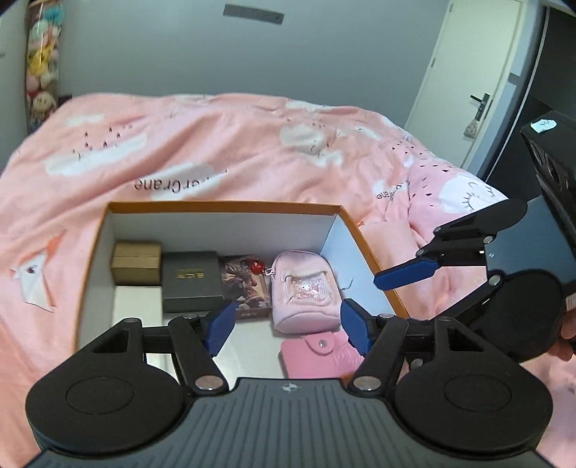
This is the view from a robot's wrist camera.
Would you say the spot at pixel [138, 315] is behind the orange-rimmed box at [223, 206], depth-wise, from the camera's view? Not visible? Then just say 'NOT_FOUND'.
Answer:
no
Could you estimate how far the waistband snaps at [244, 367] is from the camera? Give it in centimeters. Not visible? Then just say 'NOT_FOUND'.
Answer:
NOT_FOUND
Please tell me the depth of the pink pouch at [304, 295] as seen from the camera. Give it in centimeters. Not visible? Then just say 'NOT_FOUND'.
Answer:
31.3 centimeters
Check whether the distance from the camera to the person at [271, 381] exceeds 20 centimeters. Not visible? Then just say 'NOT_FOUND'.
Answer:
NOT_FOUND
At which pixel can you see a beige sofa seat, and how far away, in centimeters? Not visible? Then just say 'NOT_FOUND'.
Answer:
NOT_FOUND
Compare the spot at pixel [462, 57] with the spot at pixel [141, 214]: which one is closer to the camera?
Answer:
the spot at pixel [141, 214]
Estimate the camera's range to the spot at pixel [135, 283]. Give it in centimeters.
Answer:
25.9 centimeters
